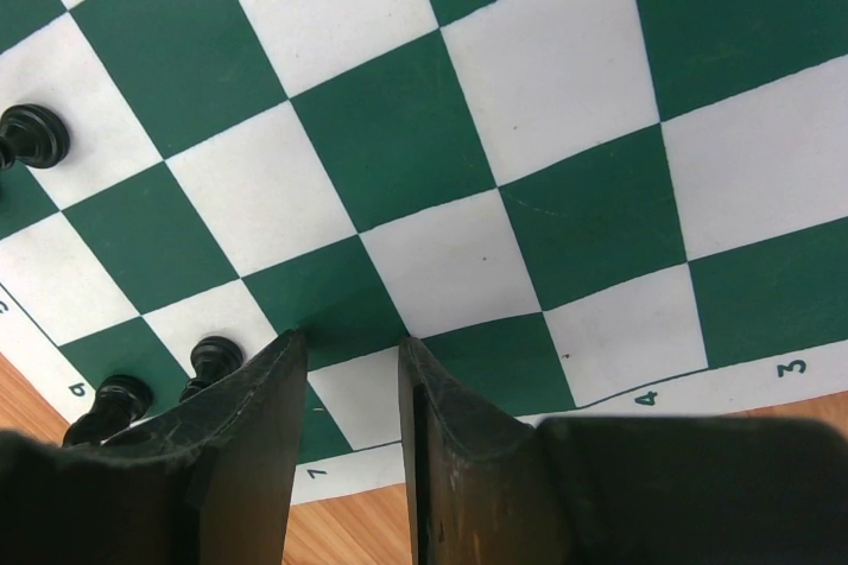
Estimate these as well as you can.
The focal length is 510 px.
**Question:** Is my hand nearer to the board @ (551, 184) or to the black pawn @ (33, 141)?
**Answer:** The board

